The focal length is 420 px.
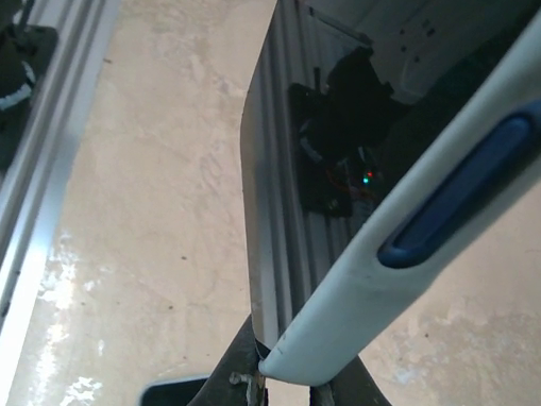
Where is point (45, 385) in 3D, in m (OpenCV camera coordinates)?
(-0.167, 0.135, 0.319)

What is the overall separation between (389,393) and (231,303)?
0.147 meters

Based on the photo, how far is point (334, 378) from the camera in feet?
0.236

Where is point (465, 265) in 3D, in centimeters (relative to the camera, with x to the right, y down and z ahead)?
(18.7, 6.0, 39.5)

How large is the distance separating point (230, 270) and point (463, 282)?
21.8 cm

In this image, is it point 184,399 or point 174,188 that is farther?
point 174,188

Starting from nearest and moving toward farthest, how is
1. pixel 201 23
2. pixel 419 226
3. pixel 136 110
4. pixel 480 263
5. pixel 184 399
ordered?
pixel 419 226 → pixel 184 399 → pixel 480 263 → pixel 136 110 → pixel 201 23

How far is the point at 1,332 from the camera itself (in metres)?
0.336

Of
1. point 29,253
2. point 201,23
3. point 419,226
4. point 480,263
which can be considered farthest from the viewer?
point 201,23

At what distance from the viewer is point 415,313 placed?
368 millimetres

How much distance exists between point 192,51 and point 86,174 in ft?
0.667

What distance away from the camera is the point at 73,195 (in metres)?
0.399

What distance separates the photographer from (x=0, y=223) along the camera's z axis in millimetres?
380

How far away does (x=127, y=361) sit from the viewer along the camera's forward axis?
0.331m

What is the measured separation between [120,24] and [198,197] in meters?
0.272

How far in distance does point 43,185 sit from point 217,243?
177 mm

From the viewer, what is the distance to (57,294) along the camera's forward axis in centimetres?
35.3

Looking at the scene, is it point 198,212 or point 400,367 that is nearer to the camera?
point 400,367

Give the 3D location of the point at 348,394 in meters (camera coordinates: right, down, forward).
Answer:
(0.012, 0.031, 0.067)

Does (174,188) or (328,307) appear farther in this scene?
(174,188)

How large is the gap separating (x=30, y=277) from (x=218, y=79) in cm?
28.3

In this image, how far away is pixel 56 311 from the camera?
1.136 feet

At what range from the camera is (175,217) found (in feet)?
1.300
